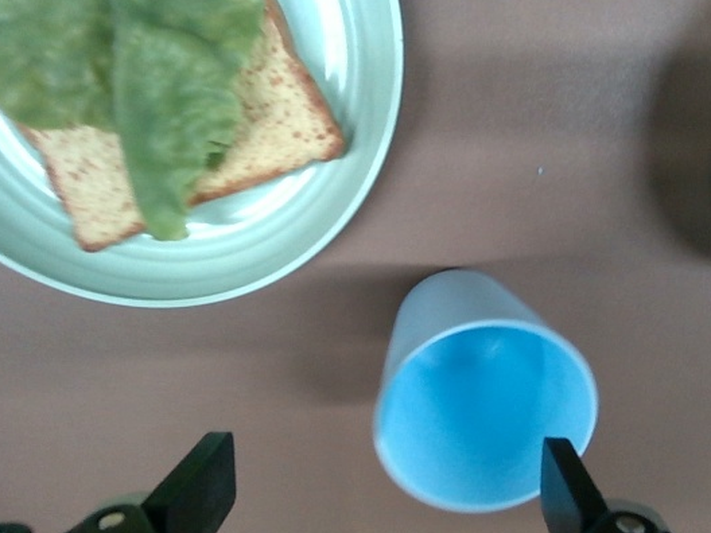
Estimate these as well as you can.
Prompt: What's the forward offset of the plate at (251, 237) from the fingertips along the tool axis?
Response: Estimated 0.072 m.

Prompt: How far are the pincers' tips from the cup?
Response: Estimated at 0.096 m.

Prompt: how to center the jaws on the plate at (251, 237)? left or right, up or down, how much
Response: Move 0.065 m to the left and 0.069 m up.

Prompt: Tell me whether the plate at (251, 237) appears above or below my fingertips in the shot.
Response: In the shot, the plate at (251, 237) is above the fingertips.

